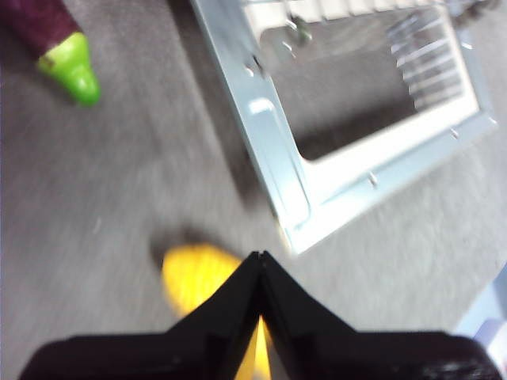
The lateral correction needed for the purple eggplant at (55, 31) is to the left.
The distance separating the yellow corn cob at (195, 274) from the fingertips is 75 millimetres.
The gripper's vertical error to the purple eggplant at (55, 31), expressed in its own frame, is 82 millimetres up.
